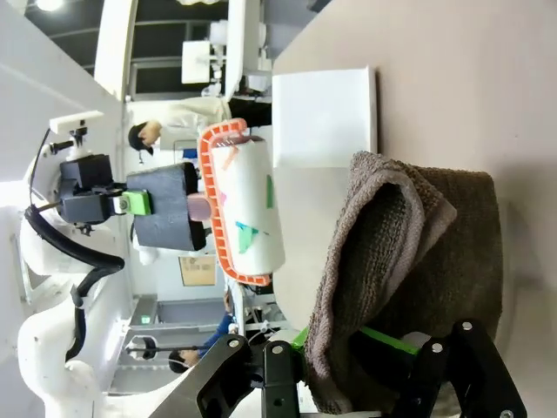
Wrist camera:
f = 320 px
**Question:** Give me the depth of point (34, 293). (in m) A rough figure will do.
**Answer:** 2.18

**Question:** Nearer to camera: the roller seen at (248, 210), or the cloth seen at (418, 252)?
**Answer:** cloth

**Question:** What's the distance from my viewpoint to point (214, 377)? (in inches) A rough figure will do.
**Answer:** 4

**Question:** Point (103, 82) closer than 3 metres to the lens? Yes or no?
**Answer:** no

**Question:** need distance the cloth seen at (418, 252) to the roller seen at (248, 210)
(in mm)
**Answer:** 137

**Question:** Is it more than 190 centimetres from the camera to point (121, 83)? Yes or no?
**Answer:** yes

